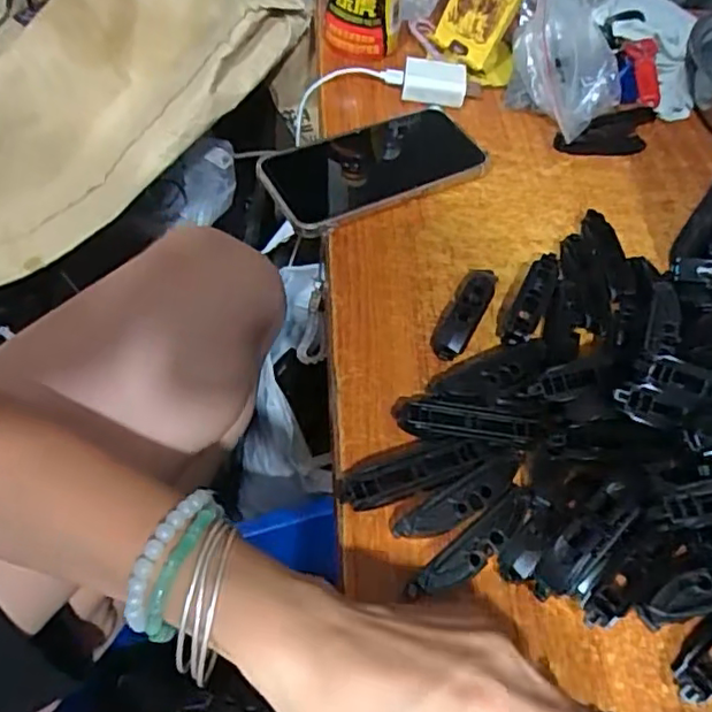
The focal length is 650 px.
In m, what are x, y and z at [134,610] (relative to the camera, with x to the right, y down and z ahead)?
(-0.088, 0.099, 0.269)

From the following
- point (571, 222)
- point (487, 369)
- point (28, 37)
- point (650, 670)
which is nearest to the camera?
point (650, 670)

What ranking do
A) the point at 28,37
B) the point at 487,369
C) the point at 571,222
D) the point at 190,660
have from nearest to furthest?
the point at 190,660 < the point at 487,369 < the point at 571,222 < the point at 28,37

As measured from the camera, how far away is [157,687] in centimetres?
77.6

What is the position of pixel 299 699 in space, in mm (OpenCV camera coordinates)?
(-19, 118, 239)

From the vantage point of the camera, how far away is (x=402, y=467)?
34.8 cm

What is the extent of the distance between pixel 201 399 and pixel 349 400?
86 mm

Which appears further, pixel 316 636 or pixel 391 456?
pixel 391 456

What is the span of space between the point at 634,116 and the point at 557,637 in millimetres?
436

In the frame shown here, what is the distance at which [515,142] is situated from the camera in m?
0.529

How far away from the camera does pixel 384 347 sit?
405 mm

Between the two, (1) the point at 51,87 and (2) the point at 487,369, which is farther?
(1) the point at 51,87

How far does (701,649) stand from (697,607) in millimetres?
23

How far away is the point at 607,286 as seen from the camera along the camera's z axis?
1.428ft

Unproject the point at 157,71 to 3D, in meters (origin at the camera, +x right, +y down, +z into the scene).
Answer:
(-0.239, -0.342, 0.755)

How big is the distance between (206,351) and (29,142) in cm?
49.4

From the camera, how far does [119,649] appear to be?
79.6 cm

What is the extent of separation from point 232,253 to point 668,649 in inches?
12.44

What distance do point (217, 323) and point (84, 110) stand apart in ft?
1.605

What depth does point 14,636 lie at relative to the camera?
15.57 inches

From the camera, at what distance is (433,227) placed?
465 mm

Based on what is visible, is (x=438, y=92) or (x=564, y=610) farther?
(x=438, y=92)

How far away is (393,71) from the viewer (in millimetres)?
540
